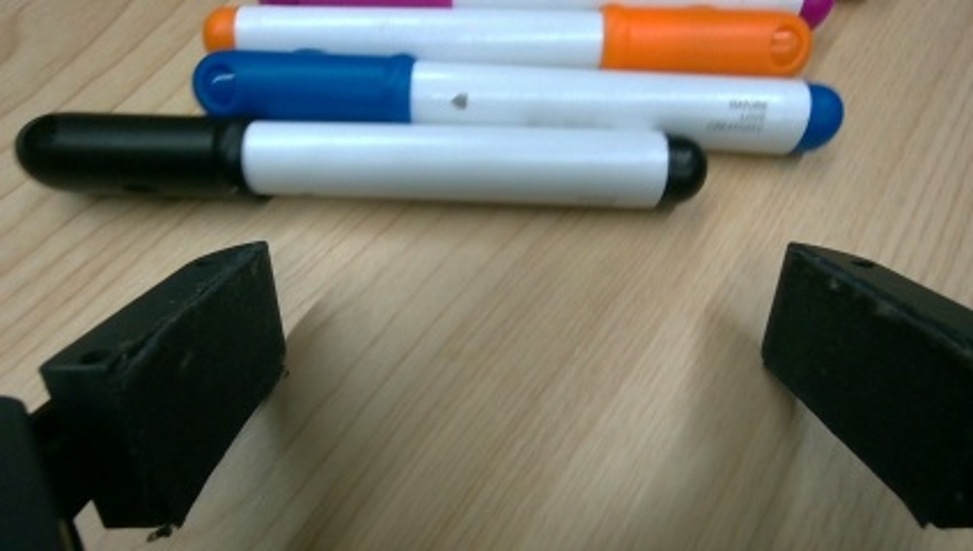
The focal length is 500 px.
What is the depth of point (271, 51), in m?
0.11
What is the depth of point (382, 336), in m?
0.10
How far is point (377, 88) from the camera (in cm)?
10.0
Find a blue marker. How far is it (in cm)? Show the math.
Position in the image: (744, 115)
Endpoints: (193, 81), (842, 120)
Size in the image = sqrt((842 - 193)^2 + (120 - 81)^2) = 650 px
True size: about 13.7 cm
Depth = focal length * true size / size in the image = 500 * 13.7 / 650 = 10.5 cm
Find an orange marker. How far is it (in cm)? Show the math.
Position in the image: (623, 40)
Endpoints: (207, 20), (811, 44)
Size in the image = sqrt((811 - 207)^2 + (44 - 20)^2) = 604 px
True size: about 13.5 cm
Depth = focal length * true size / size in the image = 500 * 13.5 / 604 = 11.2 cm
